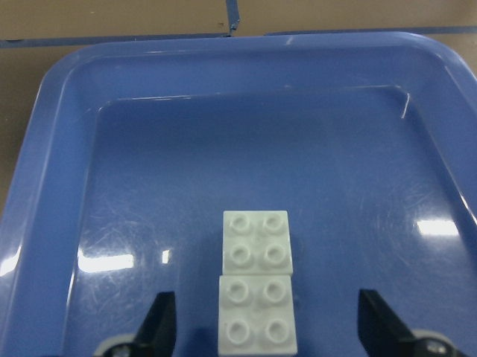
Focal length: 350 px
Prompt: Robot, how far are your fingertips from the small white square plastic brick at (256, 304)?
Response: 0.013 m from the fingertips.

